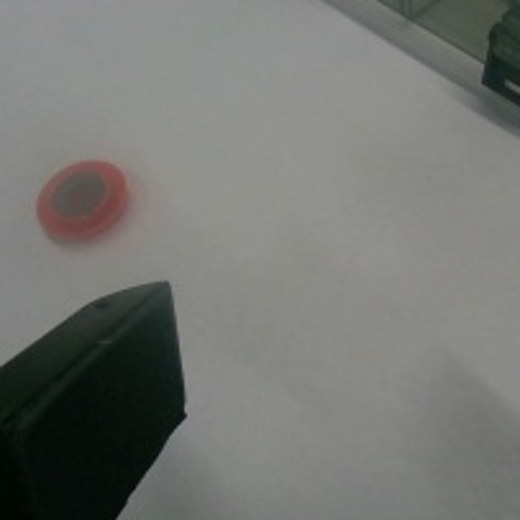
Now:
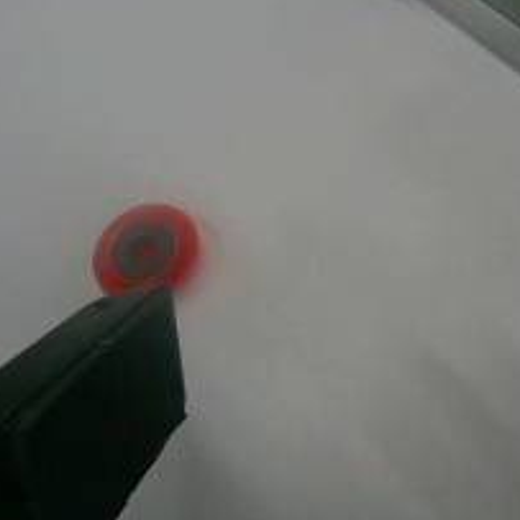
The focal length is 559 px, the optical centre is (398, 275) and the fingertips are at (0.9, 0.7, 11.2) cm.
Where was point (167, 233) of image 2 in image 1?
[101, 184]
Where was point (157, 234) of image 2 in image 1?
[92, 184]
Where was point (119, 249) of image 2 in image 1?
[59, 197]
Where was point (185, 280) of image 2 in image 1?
[116, 222]
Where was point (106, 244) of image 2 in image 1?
[49, 194]
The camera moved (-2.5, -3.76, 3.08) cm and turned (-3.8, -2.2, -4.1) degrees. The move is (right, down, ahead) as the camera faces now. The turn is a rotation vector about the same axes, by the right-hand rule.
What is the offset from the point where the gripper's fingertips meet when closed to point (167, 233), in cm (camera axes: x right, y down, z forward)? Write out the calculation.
In image 1: (101, 184)
Lens distortion: small
Corrected for the turn = (101, 184) rotated by (3.8, 2.2, 4.1) degrees = (132, 127)
Disparity in y = 127 - 233 = -106 px
Pixels from centre = 127 - 275 = -148 px
Depth = (focal length · move down - pixels from centre · move ahead) / disparity = (559 · (-3.76) - (-148) · 3.08) / (-106) = (-2101.84 - (-455.84)) / (-106) = -1646 / (-106) = 15.5 cm
Right of the camera = (x - centre x) · depth / focal length = (167 - 398) · 15.5 / 559 = -6.4 cm
Down from the camera = (y - centre y) · depth / focal length = (233 - 275) · 15.5 / 559 = -1.2 cm
From the fingertips = (right, down, depth) - fingertips = (-6.4, -1.2, 15.5) - (0.9, 0.7, 11.2) = (-7.3, -1.9, 4.3) cm
Between the fingers? no
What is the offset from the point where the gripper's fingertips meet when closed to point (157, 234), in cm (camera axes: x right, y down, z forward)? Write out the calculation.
In image 1: (92, 184)
Lens distortion: small
Corrected for the turn = (92, 184) rotated by (3.8, 2.2, 4.1) degrees = (124, 127)
Disparity in y = 127 - 234 = -107 px
Pixels from centre = 127 - 275 = -148 px
Depth = (focal length · move down - pixels from centre · move ahead) / disparity = (559 · (-3.76) - (-148) · 3.08) / (-107) = (-2101.84 - (-455.84)) / (-107) = -1646 / (-107) = 15.4 cm
Right of the camera = (x - centre x) · depth / focal length = (157 - 398) · 15.4 / 559 = -6.6 cm
Down from the camera = (y - centre y) · depth / focal length = (234 - 275) · 15.4 / 559 = -1.1 cm
From the fingertips = (right, down, depth) - fingertips = (-6.6, -1.1, 15.4) - (0.9, 0.7, 11.2) = (-7.5, -1.8, 4.2) cm
Between the fingers? no
